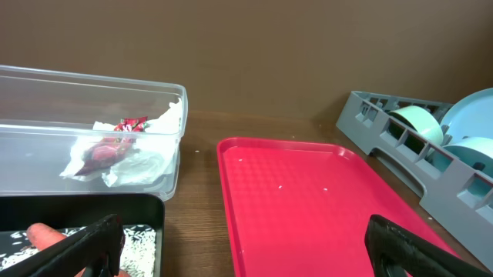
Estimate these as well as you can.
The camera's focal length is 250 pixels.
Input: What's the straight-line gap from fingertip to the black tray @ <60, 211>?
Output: It measures 265 mm.
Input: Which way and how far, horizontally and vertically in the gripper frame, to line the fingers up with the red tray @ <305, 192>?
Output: Go 95 mm right and 184 mm down.
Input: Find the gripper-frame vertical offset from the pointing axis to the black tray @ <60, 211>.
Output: It's 114 mm down.
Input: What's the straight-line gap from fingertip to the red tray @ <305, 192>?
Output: It measures 328 mm.
